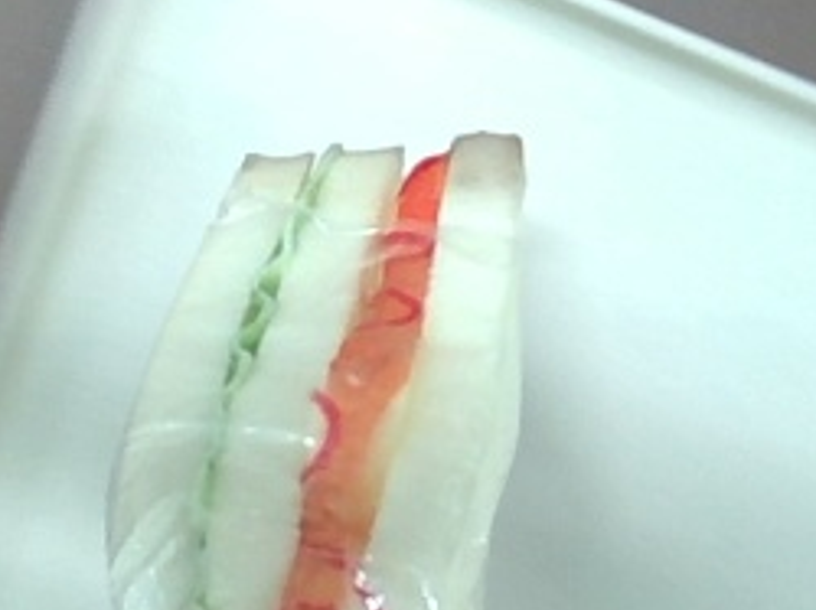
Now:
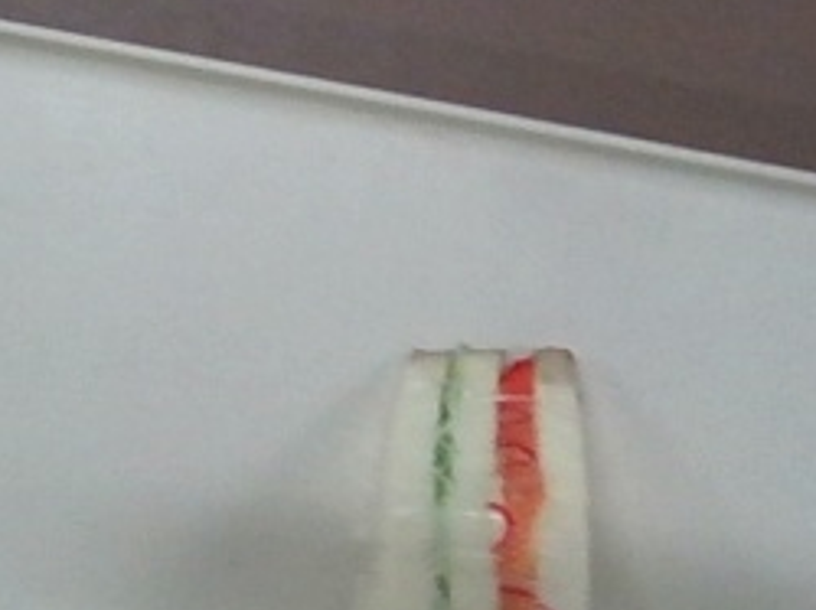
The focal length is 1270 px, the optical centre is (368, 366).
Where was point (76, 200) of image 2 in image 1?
hidden
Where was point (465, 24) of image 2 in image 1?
out of view
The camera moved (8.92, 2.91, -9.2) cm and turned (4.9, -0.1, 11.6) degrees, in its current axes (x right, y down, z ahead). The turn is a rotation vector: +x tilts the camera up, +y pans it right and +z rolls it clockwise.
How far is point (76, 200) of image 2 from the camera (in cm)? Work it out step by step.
Same point in image 1: hidden, so can't triangulate
Depth by eye: about 35.0 cm
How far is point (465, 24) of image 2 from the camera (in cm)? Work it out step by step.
Same point in image 1: out of view, so can't triangulate
Depth by eye: about 35.0 cm
